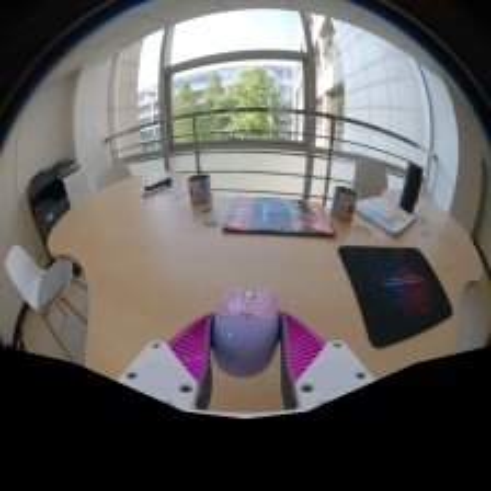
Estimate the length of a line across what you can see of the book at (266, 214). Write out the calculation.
Actual size ≈ 27.6 cm
Edge pixels: (229, 213), (328, 218)
Size in the image = √((328 - 229)² + (218 - 213)²) = 99 px
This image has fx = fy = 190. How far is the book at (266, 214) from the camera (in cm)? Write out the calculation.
Depth = focal length · actual size / size in the image = 190 · 27.6 / 99 = 53.0 cm
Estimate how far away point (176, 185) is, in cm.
78.5
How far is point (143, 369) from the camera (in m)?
0.065
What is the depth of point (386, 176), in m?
1.152
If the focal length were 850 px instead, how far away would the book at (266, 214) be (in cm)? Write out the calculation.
Depth = focal length · actual size / size in the image = 850 · 27.6 / 99 = 237.0 cm
